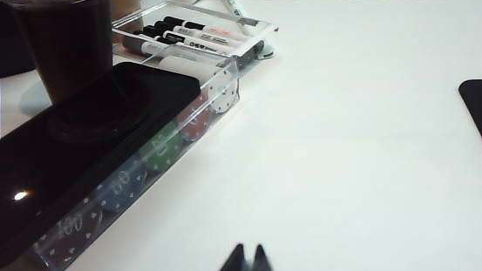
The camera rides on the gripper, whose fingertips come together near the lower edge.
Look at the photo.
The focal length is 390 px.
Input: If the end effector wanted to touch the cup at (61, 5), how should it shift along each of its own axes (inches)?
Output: 5.8 inches to the left, then 0.2 inches up, then 8.1 inches forward
